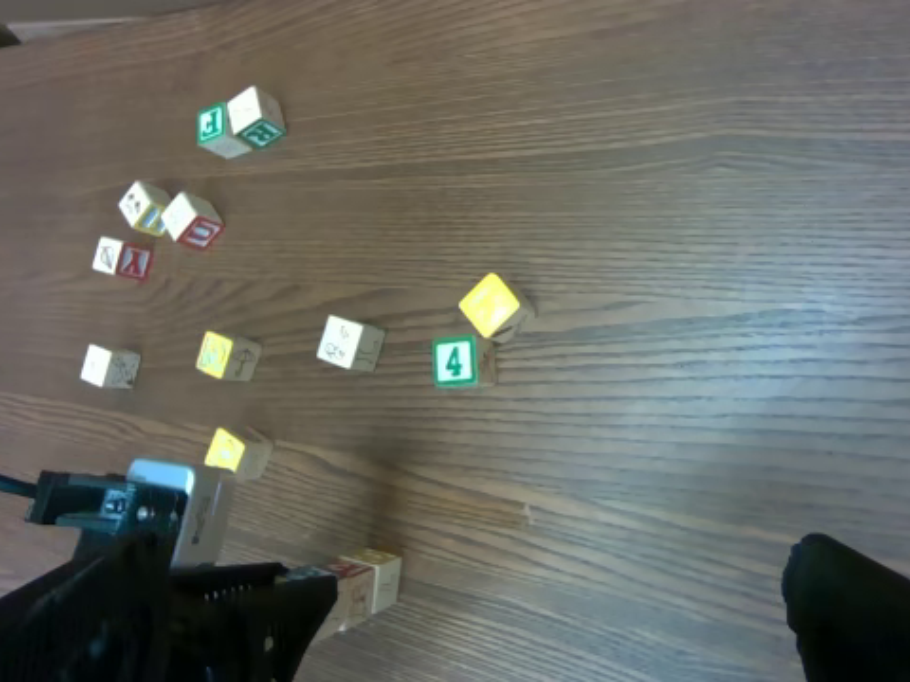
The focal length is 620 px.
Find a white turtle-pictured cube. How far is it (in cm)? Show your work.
Location: (349, 349)
Opposite edges: (323, 337), (378, 353)
Apparent size = √((378 - 323)² + (353 - 337)²) = 57 px
True size ≈ 3.8 cm
Depth = focal length × true size / apparent size = 620 × 3.8 / 57 = 41.3 cm
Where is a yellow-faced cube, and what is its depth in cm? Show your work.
Location: (495, 309)
Opposite edges: (477, 328), (514, 290)
Apparent size = √((514 - 477)² + (328 - 290)²) = 53 px
True size ≈ 3.2 cm
Depth = focal length × true size / apparent size = 620 × 3.2 / 53 = 37.4 cm
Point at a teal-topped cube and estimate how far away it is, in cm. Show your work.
Location: (463, 353)
Opposite edges: (463, 336), (463, 387)
Apparent size = 387 - 336 = 51 px
True size ≈ 3.1 cm
Depth = focal length × true size / apparent size = 620 × 3.1 / 51 = 37.7 cm
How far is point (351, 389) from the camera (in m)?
0.44
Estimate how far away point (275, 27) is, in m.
0.52
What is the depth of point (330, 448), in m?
0.44
